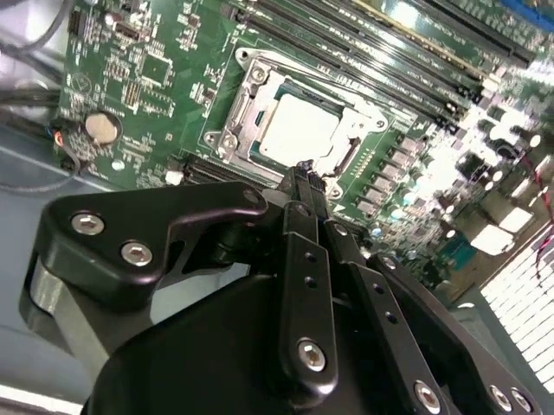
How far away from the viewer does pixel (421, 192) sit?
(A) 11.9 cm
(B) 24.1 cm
B
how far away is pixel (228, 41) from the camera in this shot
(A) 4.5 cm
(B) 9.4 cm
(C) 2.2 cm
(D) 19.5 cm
D
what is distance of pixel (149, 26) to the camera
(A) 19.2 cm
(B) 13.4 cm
A
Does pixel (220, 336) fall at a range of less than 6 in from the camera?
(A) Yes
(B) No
A
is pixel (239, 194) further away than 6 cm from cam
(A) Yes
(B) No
A
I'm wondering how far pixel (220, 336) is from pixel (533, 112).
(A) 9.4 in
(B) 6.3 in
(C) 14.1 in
A
